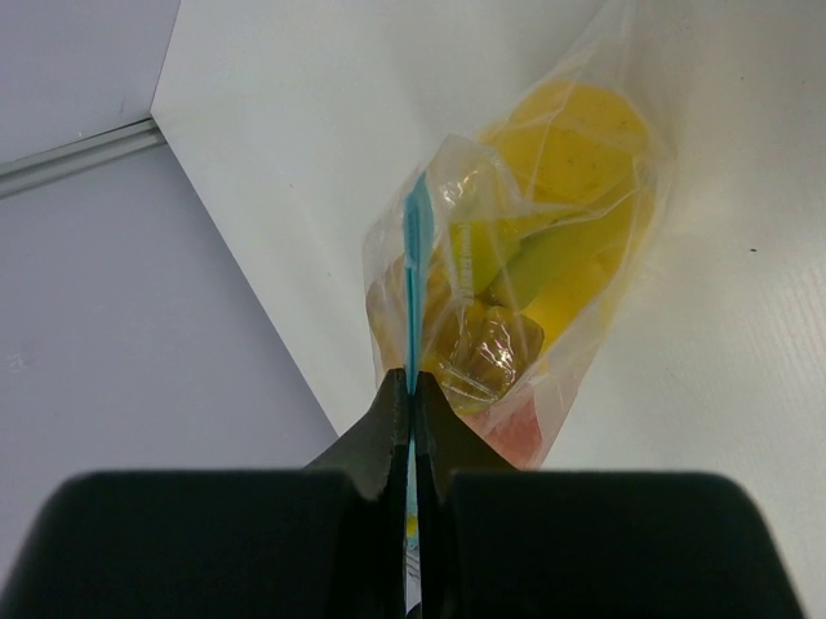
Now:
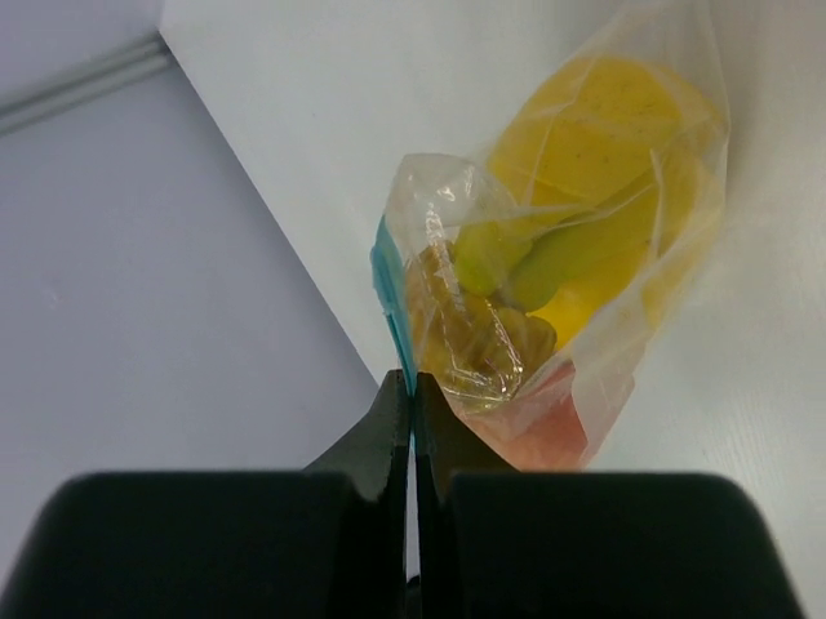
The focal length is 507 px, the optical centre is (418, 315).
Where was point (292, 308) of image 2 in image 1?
[266, 377]
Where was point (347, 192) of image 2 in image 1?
[322, 258]
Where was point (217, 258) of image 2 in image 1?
[192, 326]
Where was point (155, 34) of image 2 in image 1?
[146, 115]
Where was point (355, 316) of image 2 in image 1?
[329, 384]
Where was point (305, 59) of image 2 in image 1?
[285, 135]
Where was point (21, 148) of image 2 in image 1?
[4, 216]
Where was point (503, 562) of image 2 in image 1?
on the gripper
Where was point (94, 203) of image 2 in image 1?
[72, 269]
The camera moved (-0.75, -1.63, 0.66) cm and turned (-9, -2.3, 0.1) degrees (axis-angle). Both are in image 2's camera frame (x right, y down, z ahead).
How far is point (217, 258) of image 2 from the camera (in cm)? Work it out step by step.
Match in image 1: (192, 326)
Lens distortion: small
Without the rotation = (192, 326) rotated by (9, 2.3, -0.1) degrees = (214, 247)
Disparity in y = 247 - 258 = -11 px
Pixels from centre = 247 - 315 = -68 px
Depth = (focal length * move down - pixels from centre * move ahead) / disparity = (507 * (-1.63) - (-68) * 0.66) / (-11) = (-826.41 - (-44.88)) / (-11) = -781.53 / (-11) = 71.0 cm
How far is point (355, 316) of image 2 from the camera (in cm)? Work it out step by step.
Match in image 1: (329, 384)
Lens distortion: small
Without the rotation = (329, 384) rotated by (9, 2.3, -0.1) degrees = (351, 304)
Disparity in y = 304 - 316 = -12 px
Pixels from centre = 304 - 315 = -11 px
Depth = (focal length * move down - pixels from centre * move ahead) / disparity = (507 * (-1.63) - (-11) * 0.66) / (-12) = (-826.41 - (-7.26)) / (-12) = -819.15 / (-12) = 68.3 cm
